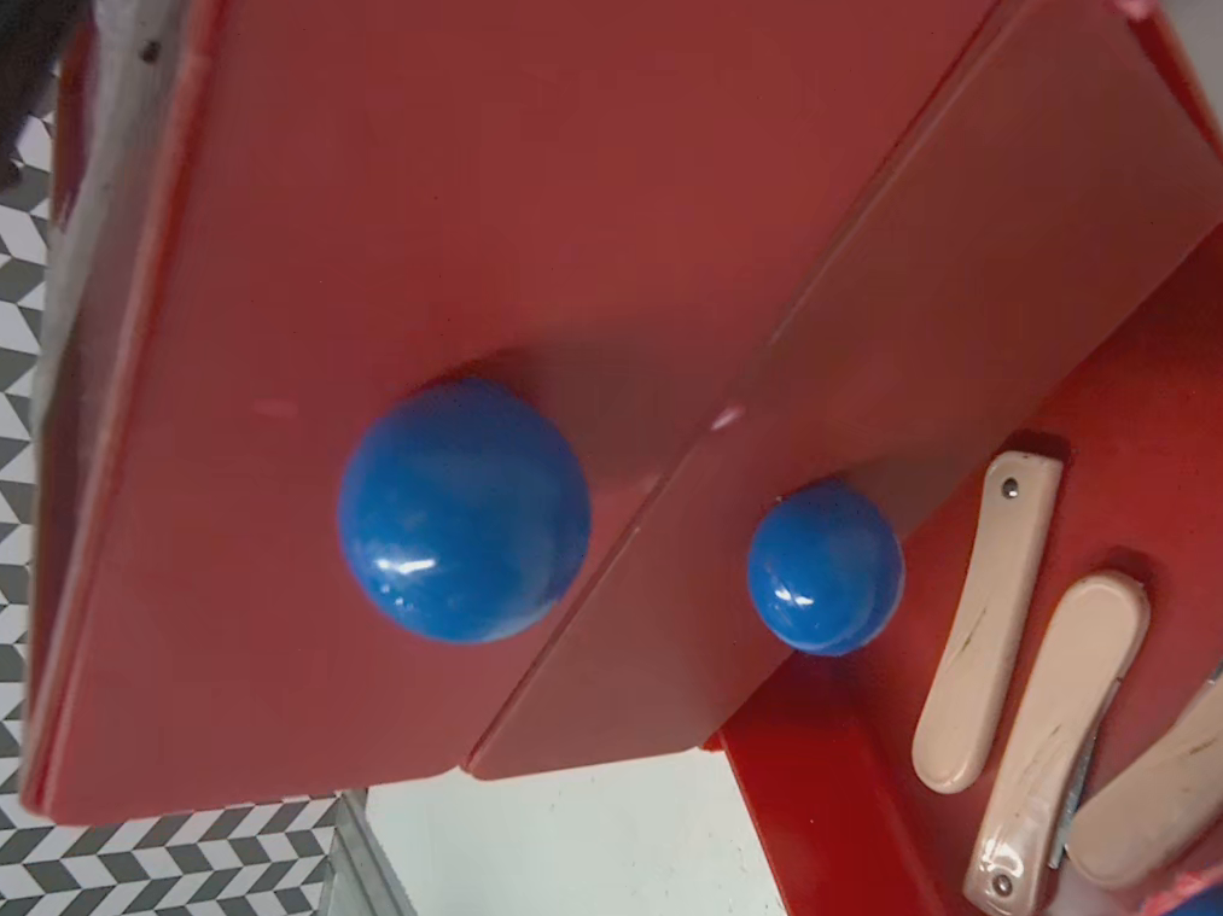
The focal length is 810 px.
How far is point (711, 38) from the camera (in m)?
0.088
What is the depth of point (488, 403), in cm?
10.3
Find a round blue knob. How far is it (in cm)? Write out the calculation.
Position in the image: (461, 497)
Edge pixels: (374, 425), (554, 604)
Span in the image = sqrt((554 - 374)^2 + (604 - 425)^2) = 254 px
Physical span: about 3.1 cm
Depth = focal length * physical span / span in the image = 810 * 3.1 / 254 = 9.9 cm
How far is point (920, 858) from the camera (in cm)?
24.1
